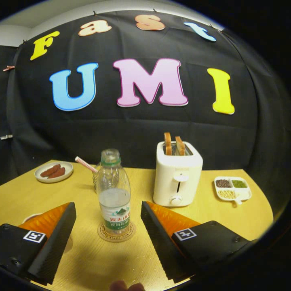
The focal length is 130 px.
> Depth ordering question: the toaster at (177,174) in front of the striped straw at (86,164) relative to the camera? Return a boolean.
true
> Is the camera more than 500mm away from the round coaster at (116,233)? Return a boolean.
false
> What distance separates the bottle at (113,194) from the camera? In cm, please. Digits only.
17.7
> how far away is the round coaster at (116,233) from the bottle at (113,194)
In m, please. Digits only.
0.130
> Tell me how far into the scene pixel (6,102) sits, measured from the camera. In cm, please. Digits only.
53.2
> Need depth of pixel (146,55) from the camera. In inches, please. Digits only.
20.5
